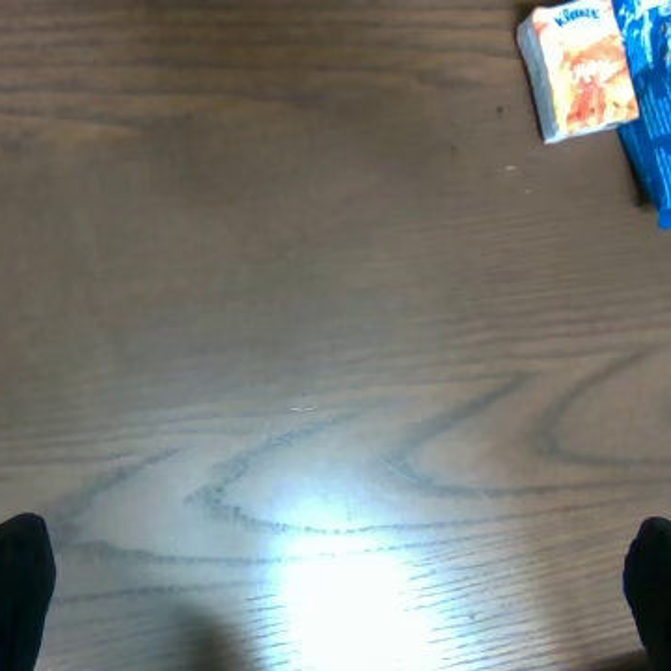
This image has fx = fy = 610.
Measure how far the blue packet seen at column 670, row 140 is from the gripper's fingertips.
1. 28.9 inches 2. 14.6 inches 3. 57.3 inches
2.
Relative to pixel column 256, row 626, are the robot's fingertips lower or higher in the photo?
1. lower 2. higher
2.
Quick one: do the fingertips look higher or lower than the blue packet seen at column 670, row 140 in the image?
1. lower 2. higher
1.
